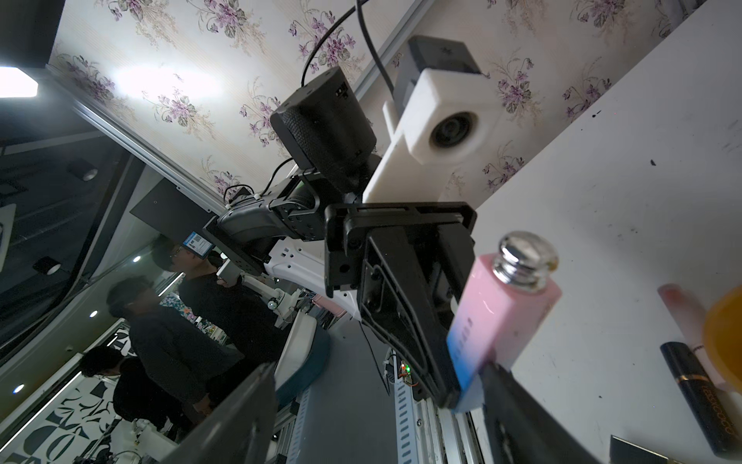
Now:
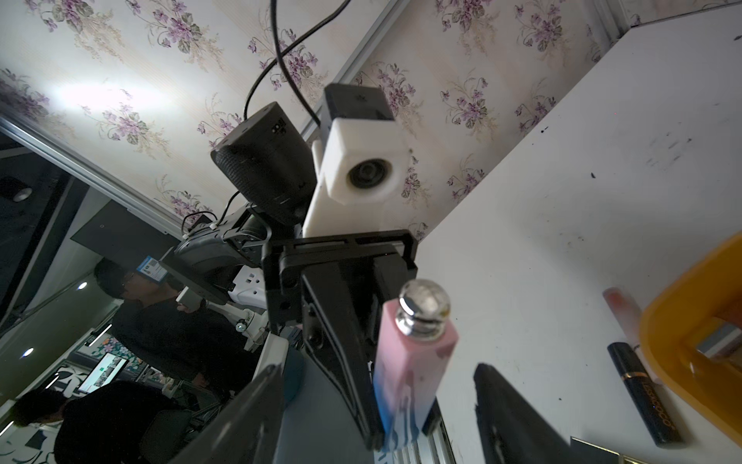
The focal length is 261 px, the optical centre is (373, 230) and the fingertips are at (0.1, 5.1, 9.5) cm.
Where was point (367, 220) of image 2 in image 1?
[430, 188]
